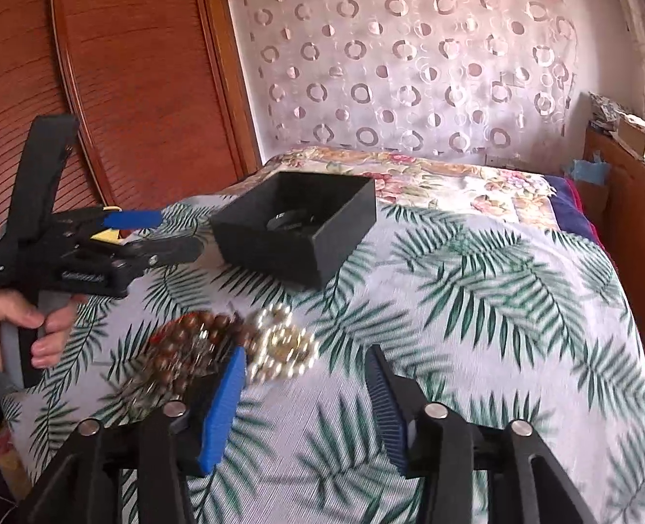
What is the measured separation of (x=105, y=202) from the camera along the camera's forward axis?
787 mm

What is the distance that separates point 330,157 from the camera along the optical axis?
4.636 ft

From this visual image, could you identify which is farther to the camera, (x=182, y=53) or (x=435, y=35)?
(x=435, y=35)

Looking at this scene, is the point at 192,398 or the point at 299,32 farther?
the point at 299,32

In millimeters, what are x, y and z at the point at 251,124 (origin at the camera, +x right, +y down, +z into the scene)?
(-565, -1139, 2240)

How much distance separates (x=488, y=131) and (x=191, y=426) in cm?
217.7

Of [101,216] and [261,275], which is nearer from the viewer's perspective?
[101,216]

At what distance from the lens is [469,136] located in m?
1.740

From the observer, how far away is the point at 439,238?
0.305 meters

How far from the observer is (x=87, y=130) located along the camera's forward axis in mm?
658

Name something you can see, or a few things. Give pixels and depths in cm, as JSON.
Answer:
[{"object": "square black box", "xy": [302, 237], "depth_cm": 23.3}]

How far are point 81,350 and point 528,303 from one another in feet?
1.456

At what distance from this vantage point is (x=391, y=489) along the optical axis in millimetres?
126

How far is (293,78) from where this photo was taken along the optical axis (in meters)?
1.931

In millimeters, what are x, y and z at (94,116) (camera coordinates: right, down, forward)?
(-721, -486, 673)

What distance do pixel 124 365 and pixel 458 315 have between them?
29.2cm

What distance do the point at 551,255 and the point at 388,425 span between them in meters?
0.295

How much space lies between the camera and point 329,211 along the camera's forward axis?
35.5 cm
